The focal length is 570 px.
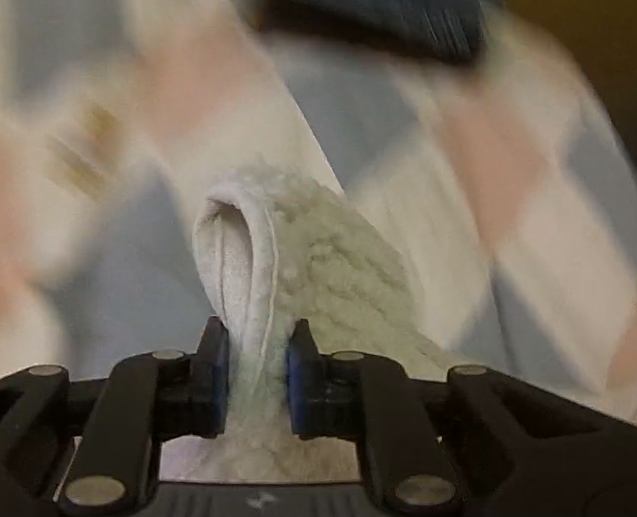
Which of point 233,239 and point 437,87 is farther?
point 437,87

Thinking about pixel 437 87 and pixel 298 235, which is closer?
pixel 298 235

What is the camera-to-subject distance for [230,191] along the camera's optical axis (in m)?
0.143

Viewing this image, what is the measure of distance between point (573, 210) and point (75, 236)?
0.391 m

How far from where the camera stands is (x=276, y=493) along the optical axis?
0.065 metres

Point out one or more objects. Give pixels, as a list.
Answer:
- cream fleece garment (311, 255)

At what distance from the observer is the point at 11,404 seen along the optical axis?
0.279 feet

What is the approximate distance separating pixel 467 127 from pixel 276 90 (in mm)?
188

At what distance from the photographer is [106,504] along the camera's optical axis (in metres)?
0.060

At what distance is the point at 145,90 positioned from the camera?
43.1cm

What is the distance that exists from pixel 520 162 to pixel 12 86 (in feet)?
1.426

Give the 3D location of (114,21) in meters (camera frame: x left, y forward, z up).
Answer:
(0.180, 0.448, 0.210)

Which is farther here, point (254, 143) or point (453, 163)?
point (453, 163)

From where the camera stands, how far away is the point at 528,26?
1.262m

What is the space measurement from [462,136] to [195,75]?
0.811 feet

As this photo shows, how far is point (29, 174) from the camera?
35.1 cm

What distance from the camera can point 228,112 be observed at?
42.5 cm

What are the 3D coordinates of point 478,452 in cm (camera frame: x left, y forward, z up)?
(-2.5, 8.3, -3.1)
